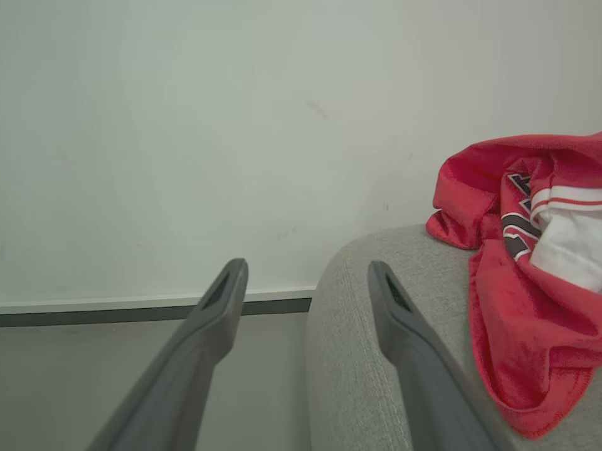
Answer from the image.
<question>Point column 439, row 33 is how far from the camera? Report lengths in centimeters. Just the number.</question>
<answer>46.2</answer>
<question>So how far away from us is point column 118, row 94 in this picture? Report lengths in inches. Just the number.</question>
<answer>18.9</answer>
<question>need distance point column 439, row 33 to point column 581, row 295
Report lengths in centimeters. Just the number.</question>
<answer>45.4</answer>
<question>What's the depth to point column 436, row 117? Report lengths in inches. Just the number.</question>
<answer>20.4</answer>
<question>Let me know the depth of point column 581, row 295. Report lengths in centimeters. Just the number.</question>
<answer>14.8</answer>
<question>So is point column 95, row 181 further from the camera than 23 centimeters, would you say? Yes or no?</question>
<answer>Yes.</answer>
